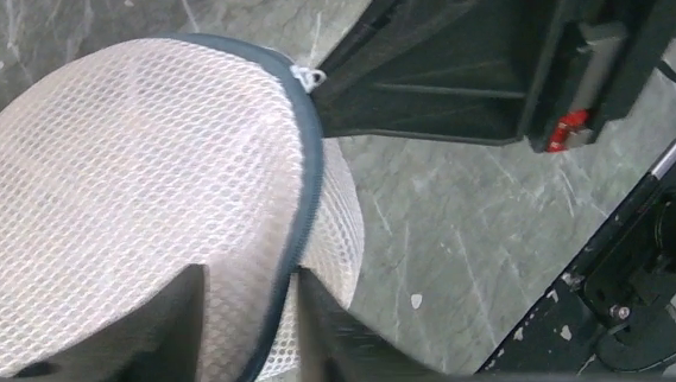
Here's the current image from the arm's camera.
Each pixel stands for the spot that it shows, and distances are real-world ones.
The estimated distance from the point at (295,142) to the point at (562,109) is 8.1 cm.
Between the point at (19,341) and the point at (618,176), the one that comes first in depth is the point at (19,341).
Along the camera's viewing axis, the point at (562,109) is 16.4 cm out.
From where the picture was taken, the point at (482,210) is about 39.0 cm away.
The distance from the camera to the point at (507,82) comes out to 16.9 cm.
